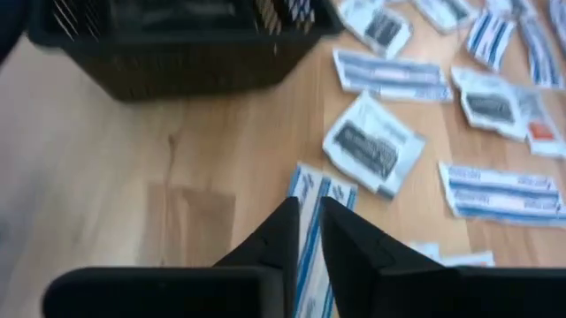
Please say distance from gripper finger tip until the blue-striped bandage strip located at column 309, row 238. In mm, please. A rough figure will do. 31
